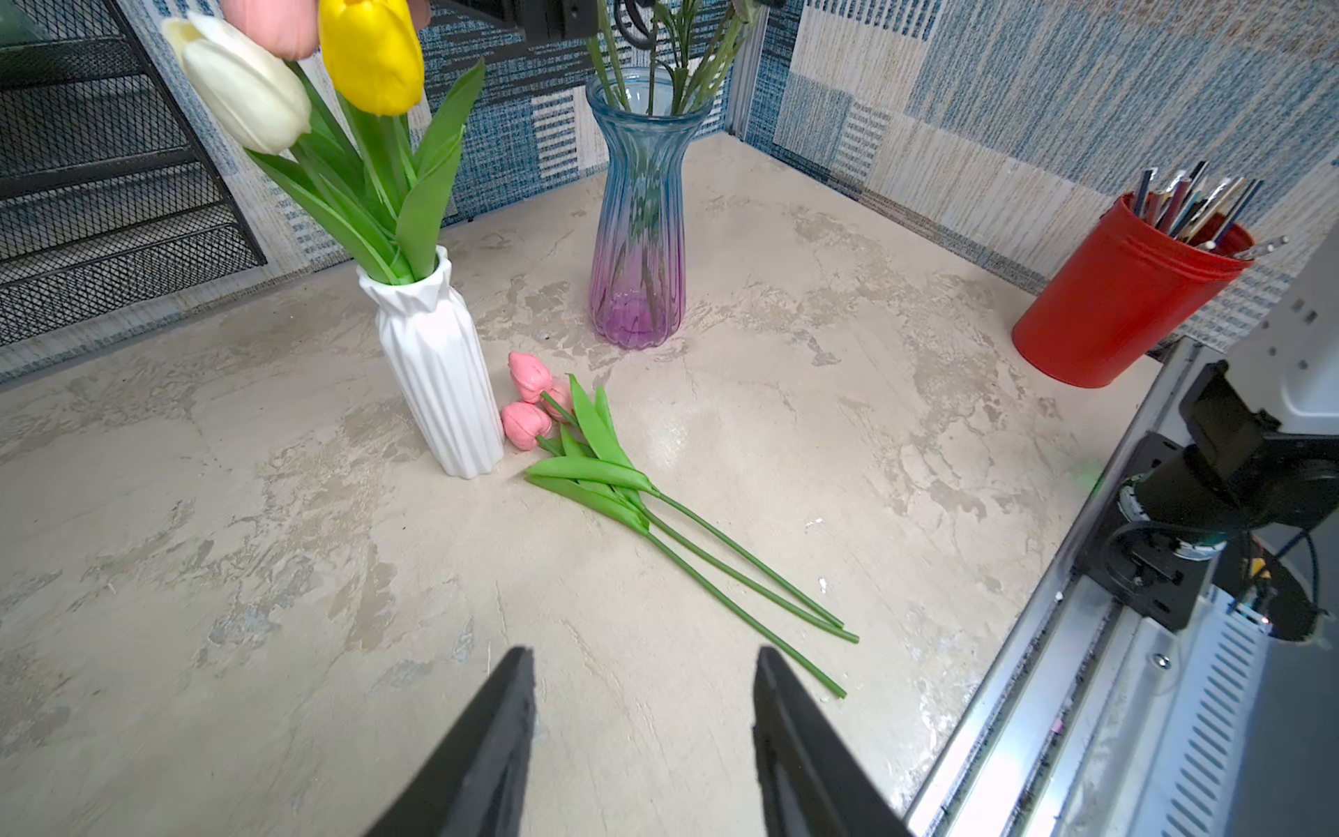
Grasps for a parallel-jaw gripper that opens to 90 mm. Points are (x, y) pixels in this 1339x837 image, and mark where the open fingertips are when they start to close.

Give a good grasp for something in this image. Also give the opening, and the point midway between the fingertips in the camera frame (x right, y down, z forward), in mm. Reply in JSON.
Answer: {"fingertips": [[576, 515], [631, 450]], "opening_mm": 74, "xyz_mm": [-36, 60, 397]}

